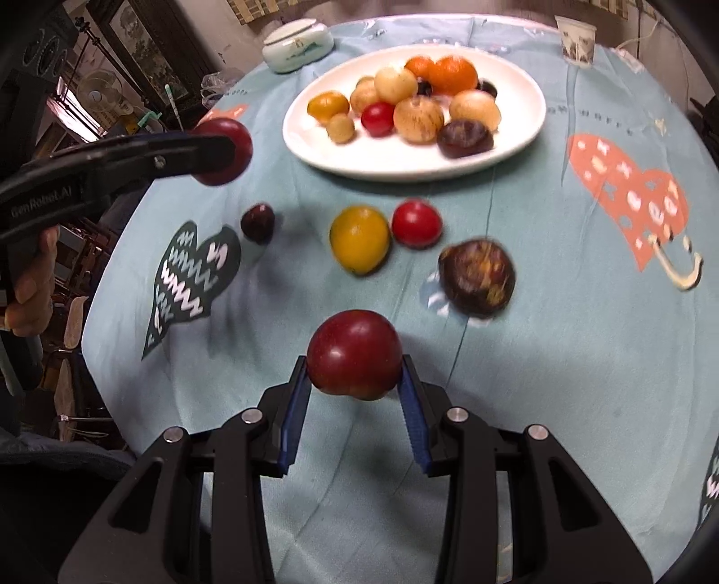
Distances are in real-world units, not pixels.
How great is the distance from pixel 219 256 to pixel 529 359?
247 millimetres

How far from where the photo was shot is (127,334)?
0.242 m

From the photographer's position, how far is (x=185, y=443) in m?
0.060

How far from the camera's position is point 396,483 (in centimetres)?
12.5

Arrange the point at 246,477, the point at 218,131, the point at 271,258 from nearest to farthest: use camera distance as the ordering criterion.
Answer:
the point at 246,477 → the point at 218,131 → the point at 271,258

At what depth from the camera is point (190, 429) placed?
0.567 feet

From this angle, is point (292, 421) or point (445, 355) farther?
point (445, 355)

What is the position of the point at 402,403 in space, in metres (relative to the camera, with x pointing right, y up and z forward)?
(0.019, -0.044, 0.103)

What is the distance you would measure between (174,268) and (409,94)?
0.925 ft

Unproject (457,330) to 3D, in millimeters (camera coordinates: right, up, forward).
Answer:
(58, -21, 149)

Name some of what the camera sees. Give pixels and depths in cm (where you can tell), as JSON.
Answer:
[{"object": "wrinkled dark brown water chestnut", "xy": [477, 279]}, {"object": "shiny red plum", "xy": [354, 354], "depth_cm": 9.8}]

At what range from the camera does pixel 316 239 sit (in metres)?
0.200

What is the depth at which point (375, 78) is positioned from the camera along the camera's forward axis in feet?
0.609

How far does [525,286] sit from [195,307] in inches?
9.99

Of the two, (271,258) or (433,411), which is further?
(271,258)

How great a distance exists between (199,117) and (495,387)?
178.4 centimetres

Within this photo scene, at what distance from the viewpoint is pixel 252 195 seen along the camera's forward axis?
0.799 ft

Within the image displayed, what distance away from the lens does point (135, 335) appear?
0.773 feet
